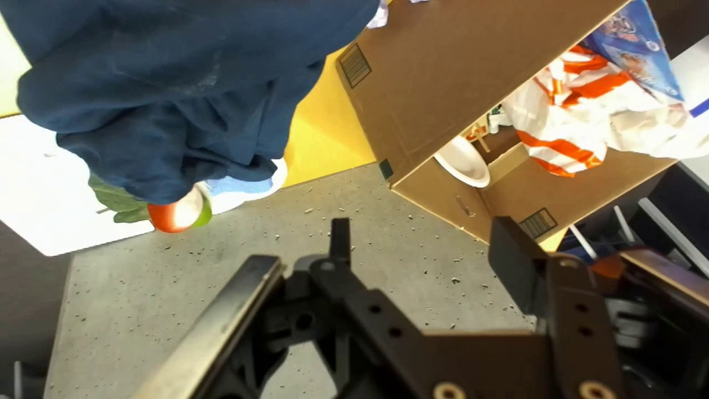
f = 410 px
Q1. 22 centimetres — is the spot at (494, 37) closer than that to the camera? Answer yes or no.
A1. No.

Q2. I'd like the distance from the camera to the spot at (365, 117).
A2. 53.2 centimetres.

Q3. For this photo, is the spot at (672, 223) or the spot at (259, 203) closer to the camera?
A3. The spot at (259, 203).

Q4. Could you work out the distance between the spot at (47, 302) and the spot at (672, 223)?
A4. 375.8 centimetres.

